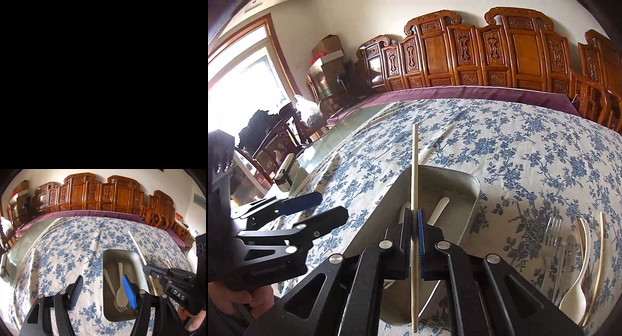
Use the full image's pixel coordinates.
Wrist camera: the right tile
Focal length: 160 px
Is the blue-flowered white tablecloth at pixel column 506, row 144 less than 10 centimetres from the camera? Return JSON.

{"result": false}

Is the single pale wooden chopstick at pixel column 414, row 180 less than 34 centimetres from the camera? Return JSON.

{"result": true}

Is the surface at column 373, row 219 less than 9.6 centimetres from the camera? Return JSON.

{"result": false}

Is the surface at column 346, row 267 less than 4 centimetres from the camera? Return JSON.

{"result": false}

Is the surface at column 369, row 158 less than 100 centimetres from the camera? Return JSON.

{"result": true}

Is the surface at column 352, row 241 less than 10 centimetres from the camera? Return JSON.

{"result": false}

